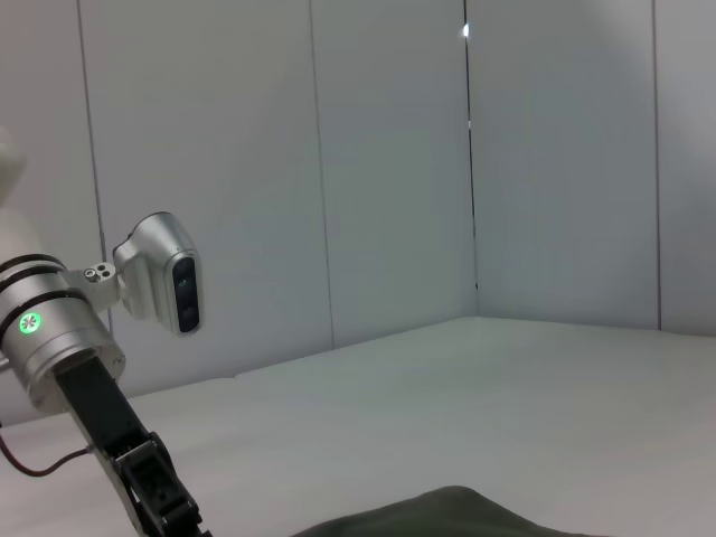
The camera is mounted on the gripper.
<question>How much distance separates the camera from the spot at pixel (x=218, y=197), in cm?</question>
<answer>The camera is 103.6 centimeters from the spot at pixel (x=218, y=197).</answer>
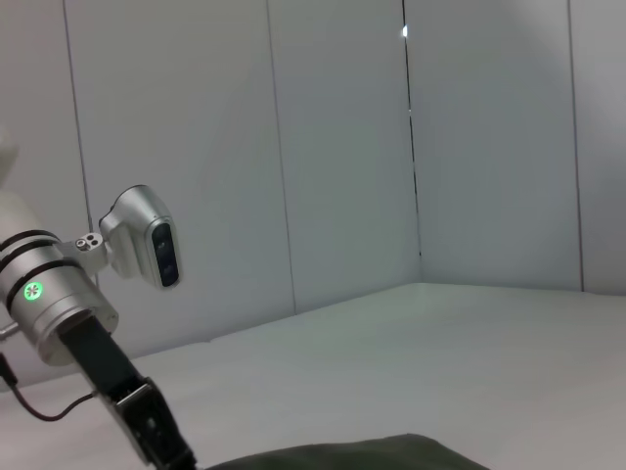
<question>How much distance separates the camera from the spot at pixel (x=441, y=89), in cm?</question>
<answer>The camera is 133.5 centimeters from the spot at pixel (x=441, y=89).</answer>
